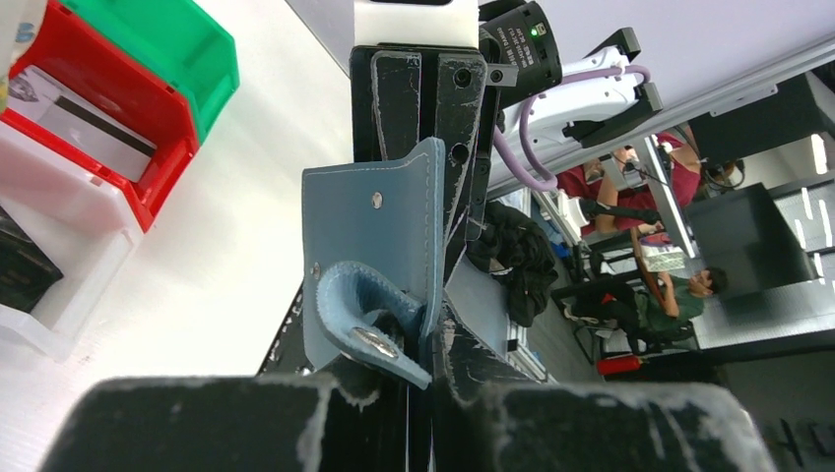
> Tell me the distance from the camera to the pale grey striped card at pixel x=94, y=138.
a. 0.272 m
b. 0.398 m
b.
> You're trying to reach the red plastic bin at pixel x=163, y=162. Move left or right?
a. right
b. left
b.
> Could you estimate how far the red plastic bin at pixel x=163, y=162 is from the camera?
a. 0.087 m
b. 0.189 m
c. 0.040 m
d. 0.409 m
d.
